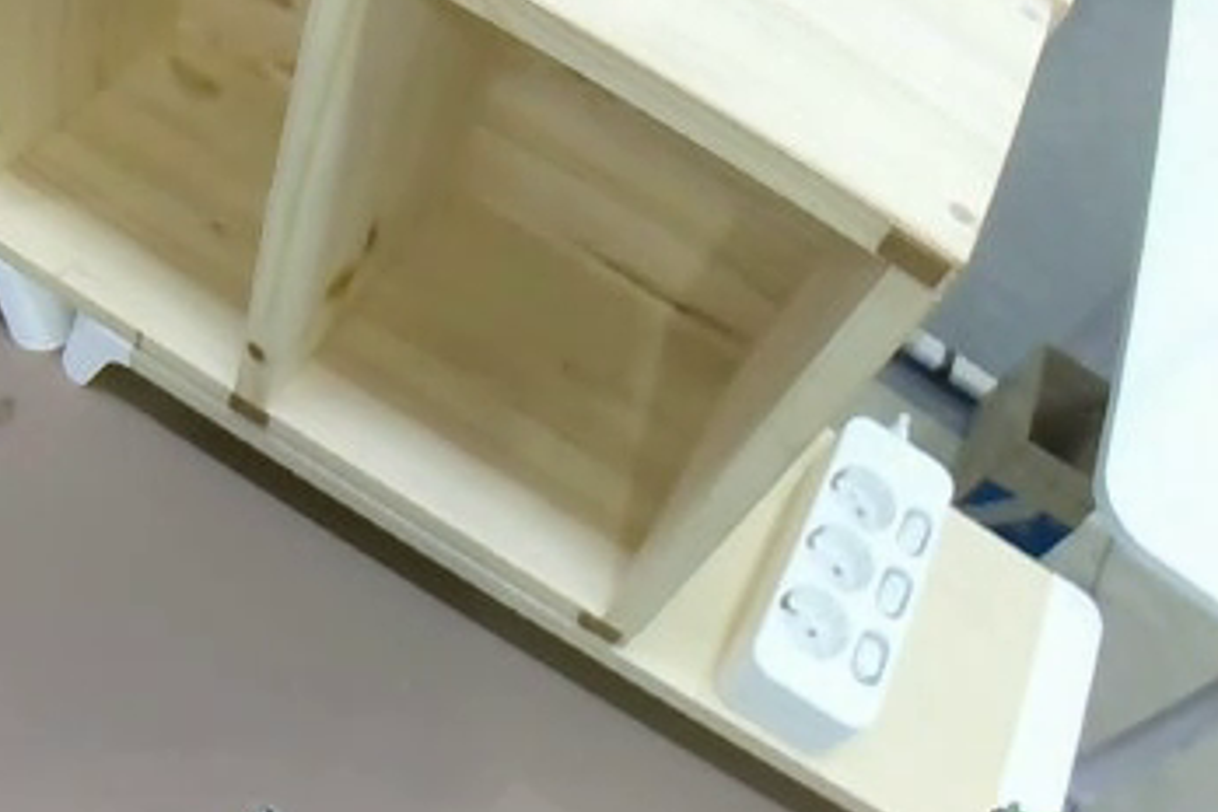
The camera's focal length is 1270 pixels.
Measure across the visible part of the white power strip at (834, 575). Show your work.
Real span ≈ 7.2 cm
Edges: (784, 549), (912, 615)
Span in pixels = sqrt((912 - 784)^2 + (615 - 549)^2) = 144 px
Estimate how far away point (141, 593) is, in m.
0.572
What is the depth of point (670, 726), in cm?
63.5
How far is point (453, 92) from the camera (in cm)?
56.0
